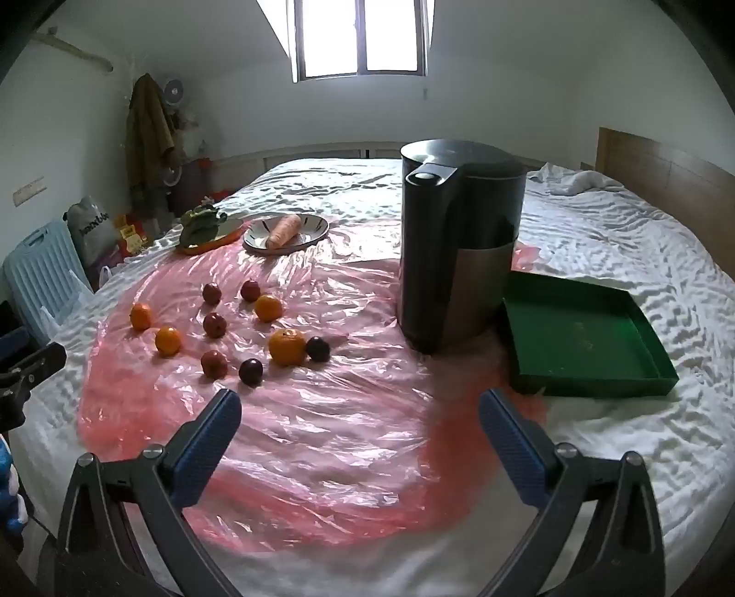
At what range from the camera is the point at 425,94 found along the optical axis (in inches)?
58.51

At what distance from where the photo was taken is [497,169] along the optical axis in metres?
0.202

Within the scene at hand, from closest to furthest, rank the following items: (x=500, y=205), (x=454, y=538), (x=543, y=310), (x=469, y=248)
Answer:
(x=454, y=538) < (x=500, y=205) < (x=469, y=248) < (x=543, y=310)

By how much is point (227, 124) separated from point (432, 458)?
2453 millimetres

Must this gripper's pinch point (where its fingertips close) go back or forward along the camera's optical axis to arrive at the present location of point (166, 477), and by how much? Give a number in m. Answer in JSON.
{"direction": "back", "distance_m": 0.076}

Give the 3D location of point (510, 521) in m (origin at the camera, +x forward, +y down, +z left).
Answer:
(0.144, 0.161, -0.113)

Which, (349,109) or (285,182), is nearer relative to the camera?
(285,182)

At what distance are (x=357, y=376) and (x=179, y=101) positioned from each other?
2.428 meters

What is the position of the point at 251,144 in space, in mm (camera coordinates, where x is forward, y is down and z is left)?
(1830, -1274, 849)

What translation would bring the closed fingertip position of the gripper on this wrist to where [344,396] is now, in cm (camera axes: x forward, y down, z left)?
(13.7, 5.0, 1.6)

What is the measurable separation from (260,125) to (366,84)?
84.6 centimetres

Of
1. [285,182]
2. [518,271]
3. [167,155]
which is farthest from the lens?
[167,155]

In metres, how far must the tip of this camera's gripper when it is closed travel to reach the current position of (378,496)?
0.113

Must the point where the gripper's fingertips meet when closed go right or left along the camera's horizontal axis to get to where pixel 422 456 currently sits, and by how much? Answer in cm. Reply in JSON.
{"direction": "right", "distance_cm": 5.0}

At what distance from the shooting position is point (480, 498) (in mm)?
165

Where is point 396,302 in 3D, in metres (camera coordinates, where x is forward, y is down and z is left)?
(0.408, -0.007, -0.053)

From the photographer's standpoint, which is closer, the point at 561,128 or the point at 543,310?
the point at 543,310

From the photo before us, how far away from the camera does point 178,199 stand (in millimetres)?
1747

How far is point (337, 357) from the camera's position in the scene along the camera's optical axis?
314mm

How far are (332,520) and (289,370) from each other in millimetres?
172

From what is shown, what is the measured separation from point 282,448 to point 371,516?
0.093 metres

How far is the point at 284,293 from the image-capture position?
0.417 meters

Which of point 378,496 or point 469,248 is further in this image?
point 469,248

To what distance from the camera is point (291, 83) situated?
5.010ft

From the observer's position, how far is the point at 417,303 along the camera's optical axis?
242 millimetres

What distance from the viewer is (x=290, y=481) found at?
0.183m

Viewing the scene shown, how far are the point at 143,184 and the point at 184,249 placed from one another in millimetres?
1484
